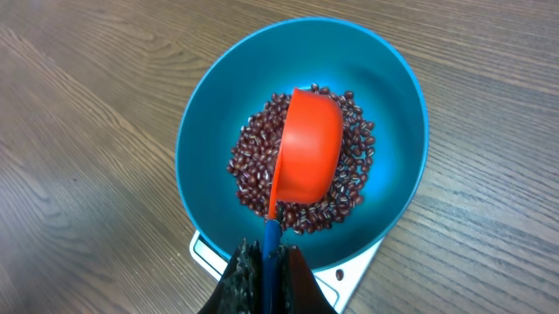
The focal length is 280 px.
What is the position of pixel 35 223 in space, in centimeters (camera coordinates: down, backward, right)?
(10.0, -41.1, -35.4)

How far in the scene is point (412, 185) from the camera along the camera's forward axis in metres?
0.147

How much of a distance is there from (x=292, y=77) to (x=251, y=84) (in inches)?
1.37

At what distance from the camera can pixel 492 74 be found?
236 millimetres

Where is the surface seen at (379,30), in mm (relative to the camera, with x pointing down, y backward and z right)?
(-126, -283, 102)

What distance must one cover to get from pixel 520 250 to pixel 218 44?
362 mm

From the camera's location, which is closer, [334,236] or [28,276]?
[334,236]

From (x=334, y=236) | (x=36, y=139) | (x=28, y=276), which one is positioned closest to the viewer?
(x=334, y=236)

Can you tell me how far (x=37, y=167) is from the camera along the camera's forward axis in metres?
0.442

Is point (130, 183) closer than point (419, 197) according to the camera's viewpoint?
No

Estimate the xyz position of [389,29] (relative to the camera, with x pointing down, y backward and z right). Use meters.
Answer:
(-0.126, -0.280, 0.111)

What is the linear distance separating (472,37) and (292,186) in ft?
0.763

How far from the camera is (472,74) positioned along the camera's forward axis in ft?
0.791

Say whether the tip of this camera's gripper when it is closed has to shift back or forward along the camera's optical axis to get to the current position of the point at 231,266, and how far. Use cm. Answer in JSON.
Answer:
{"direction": "back", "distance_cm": 2.3}

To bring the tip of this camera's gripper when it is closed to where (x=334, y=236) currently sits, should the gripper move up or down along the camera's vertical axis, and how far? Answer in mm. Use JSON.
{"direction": "down", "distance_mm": 23}

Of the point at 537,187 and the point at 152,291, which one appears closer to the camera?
the point at 537,187

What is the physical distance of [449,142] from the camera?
0.772ft

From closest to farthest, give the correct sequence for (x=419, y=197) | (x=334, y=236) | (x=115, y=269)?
(x=334, y=236) < (x=419, y=197) < (x=115, y=269)

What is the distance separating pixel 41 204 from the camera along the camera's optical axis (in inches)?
16.38

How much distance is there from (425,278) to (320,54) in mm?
191

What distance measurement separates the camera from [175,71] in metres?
0.378

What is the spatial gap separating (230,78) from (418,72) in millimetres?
171

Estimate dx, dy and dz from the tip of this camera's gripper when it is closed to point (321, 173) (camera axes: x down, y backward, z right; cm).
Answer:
(-2.7, -4.1, 2.1)

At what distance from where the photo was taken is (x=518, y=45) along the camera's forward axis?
234 millimetres

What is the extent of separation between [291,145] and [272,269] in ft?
0.210

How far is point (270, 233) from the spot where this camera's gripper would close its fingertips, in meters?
0.010

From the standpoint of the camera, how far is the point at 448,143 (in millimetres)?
235
